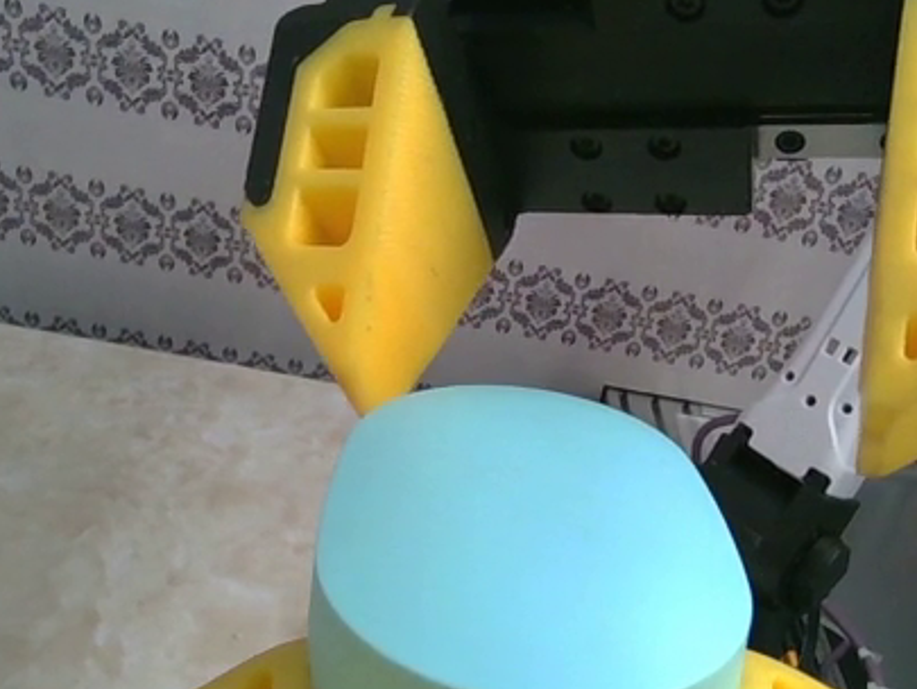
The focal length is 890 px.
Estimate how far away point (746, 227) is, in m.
0.747
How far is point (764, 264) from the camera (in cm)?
76.3
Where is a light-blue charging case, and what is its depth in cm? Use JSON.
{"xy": [530, 590], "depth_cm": 7.1}
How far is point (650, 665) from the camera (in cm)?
6.7
